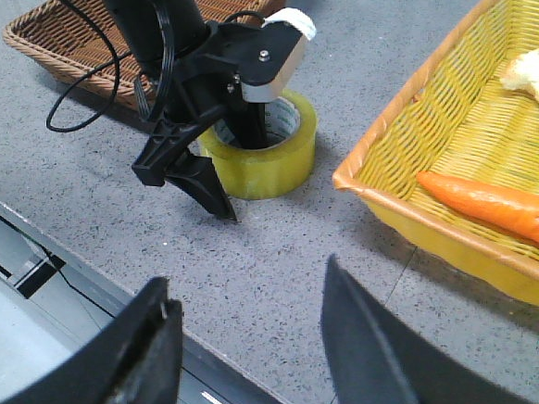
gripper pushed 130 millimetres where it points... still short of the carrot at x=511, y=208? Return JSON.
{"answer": true}
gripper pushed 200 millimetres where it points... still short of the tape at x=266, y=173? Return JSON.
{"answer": true}
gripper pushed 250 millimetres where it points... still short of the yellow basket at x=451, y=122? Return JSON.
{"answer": true}
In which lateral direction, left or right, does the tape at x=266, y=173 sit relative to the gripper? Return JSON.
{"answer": "right"}
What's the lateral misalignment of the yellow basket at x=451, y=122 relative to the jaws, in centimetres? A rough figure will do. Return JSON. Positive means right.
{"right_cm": 19}
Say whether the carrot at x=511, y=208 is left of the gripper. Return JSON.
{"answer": false}
